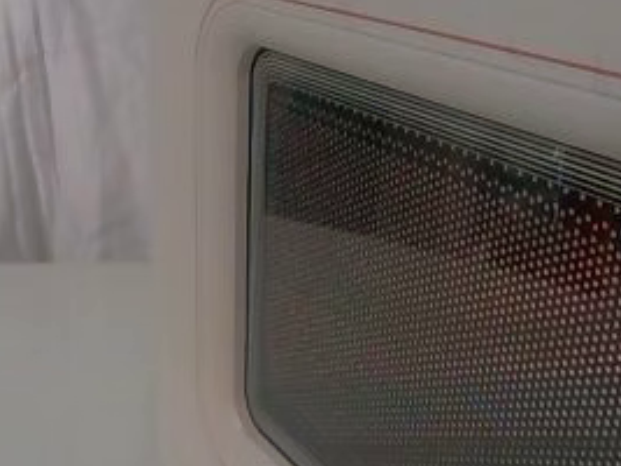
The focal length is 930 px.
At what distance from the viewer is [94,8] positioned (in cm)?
64.4

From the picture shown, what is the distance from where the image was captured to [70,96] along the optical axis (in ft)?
2.172

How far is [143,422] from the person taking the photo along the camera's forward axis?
443 mm

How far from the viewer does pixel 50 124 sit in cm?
66.6

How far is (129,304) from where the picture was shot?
566 millimetres

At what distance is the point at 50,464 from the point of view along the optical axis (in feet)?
1.347

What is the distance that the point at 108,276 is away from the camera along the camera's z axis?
2.004 feet

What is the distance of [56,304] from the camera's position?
0.564 m
